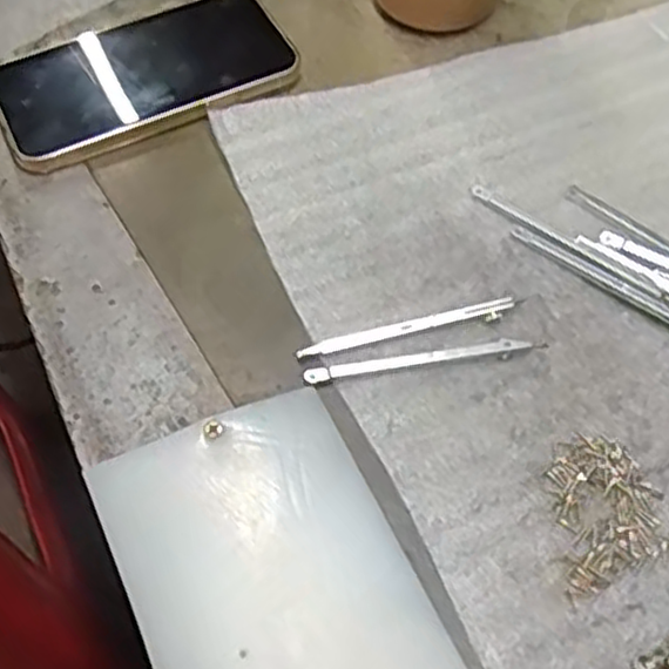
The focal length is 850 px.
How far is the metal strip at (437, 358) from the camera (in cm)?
33.5
